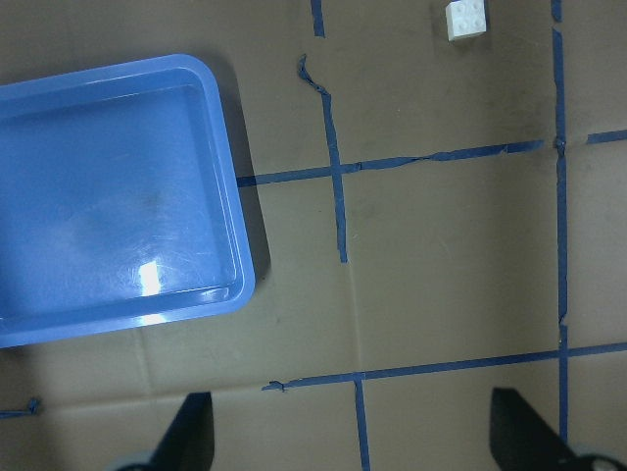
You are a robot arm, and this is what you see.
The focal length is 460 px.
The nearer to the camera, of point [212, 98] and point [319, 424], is point [212, 98].
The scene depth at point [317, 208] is 493 mm.
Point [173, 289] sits 514 mm from the camera.
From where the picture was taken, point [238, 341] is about 524 mm away.
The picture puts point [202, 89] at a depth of 460 mm.
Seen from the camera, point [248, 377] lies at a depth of 533 mm.
